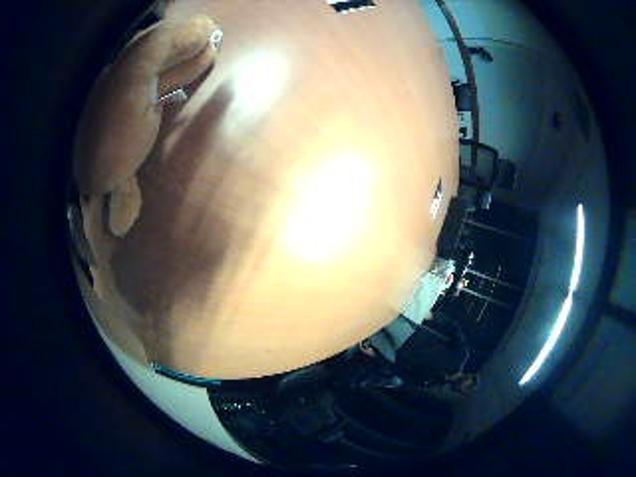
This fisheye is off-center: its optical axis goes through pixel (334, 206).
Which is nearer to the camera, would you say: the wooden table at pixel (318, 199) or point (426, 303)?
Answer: The wooden table at pixel (318, 199).
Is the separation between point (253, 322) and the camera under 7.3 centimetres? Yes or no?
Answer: No.
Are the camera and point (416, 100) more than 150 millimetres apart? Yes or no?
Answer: Yes.
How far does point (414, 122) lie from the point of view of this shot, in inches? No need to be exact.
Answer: Roughly 12 inches.
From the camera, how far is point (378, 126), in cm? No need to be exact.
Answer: Roughly 21 centimetres.
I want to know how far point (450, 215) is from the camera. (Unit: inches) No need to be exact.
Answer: Roughly 36 inches.
